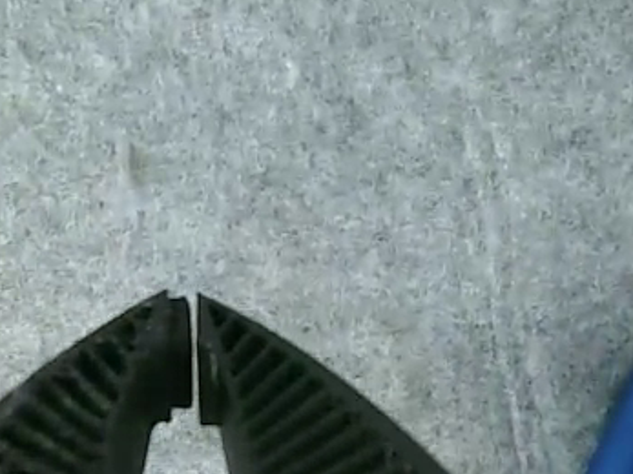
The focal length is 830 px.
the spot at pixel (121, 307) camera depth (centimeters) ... 25.6
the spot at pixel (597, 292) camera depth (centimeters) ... 25.0
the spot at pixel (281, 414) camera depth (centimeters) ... 10.9
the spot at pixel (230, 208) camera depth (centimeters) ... 24.7
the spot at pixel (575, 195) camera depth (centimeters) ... 24.3
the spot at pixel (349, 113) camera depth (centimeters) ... 24.0
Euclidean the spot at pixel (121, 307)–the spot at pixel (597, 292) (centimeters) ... 14.2
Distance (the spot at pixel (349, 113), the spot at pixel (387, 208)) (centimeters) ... 3.0
